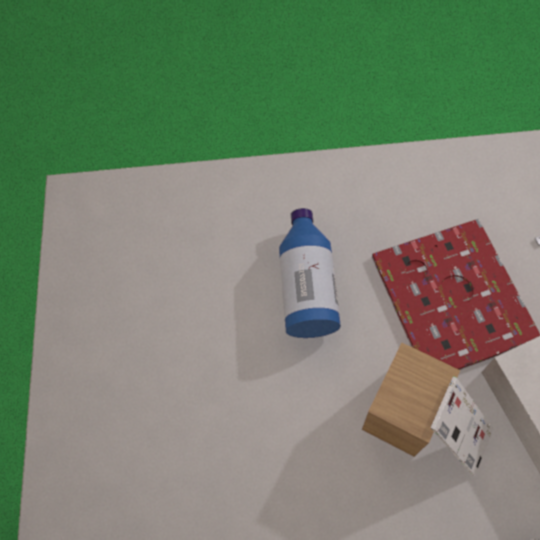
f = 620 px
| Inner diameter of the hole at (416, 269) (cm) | 3.0 cm |
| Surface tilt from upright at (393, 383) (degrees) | 90° |
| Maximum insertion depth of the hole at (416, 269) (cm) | 0.5 cm |
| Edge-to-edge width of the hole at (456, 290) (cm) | 4.4 cm |
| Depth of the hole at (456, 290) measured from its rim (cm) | 0.5 cm |
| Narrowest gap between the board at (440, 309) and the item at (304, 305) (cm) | 5.8 cm |
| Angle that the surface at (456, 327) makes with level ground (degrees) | 0° |
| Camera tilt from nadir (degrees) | 25° |
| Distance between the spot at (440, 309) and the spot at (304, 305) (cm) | 18.3 cm |
